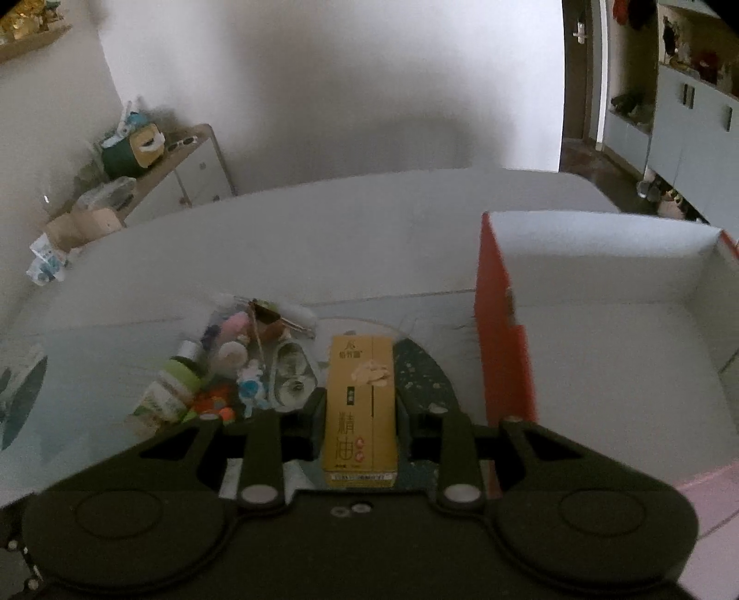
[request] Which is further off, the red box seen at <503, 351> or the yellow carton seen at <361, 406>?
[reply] The red box.
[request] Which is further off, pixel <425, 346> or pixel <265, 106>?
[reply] Pixel <265, 106>.
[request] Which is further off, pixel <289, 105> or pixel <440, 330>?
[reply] Pixel <289, 105>.
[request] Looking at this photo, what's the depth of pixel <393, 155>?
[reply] 110.4cm.
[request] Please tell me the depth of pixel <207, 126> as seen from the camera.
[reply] 99.8cm.
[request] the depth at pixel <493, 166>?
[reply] 110.2cm.
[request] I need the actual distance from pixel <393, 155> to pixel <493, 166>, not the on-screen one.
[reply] 36.6cm.
